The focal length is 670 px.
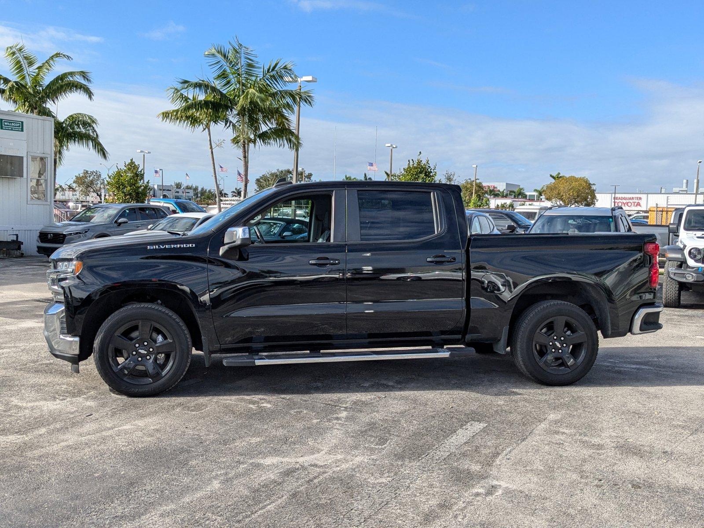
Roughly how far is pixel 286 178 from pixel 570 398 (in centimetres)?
362

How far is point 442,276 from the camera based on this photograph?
6.04m

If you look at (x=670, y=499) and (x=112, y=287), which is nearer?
(x=670, y=499)

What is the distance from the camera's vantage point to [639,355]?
774 centimetres

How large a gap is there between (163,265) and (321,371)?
78.2 inches

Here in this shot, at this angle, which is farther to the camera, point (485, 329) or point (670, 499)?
point (485, 329)

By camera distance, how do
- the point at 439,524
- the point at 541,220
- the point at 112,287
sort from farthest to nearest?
the point at 541,220, the point at 112,287, the point at 439,524

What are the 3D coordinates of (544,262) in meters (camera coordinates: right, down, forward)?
(1.78, -0.02, 6.18)

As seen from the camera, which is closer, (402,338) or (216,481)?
(216,481)

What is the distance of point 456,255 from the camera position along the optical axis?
20.0 feet

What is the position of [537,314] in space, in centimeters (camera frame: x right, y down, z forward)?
(172, 46, 615)

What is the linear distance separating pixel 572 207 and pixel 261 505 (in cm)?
1272

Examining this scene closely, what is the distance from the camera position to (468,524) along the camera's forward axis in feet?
11.4

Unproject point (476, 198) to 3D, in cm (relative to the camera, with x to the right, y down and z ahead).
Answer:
(1165, -617, 6250)

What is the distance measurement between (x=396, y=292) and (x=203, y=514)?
113 inches

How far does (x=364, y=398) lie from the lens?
581cm

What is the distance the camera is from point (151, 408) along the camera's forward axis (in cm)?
548

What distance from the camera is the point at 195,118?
970 inches

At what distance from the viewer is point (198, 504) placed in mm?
3715

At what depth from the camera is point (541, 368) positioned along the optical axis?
6203 mm

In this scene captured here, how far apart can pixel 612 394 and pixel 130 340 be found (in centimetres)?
428

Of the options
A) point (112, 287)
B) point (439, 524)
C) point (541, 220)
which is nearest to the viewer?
point (439, 524)

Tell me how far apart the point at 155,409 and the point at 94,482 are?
1444mm
